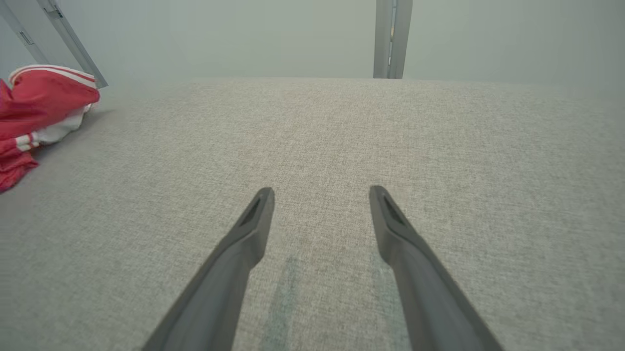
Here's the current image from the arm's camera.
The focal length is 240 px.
Operator: Range to the point at (218, 85)? Measure in inches.
Robot: 14.5
Operator: I want to know how far the garment seen at (44, 97) is from the post seen at (397, 39). Measure in inches.
Robot: 24.6
Operator: Between the point at (148, 280) and the post seen at (397, 39), which is further from where the shot was taken?
Robot: post seen at (397, 39)
Operator: Need the closer of the point at (234, 123) and the point at (486, 197) to the camera.
Robot: point at (486, 197)
Operator: What is the true 3D distance from the point at (55, 235) to the point at (374, 335)? Measure in inches.
Robot: 9.1
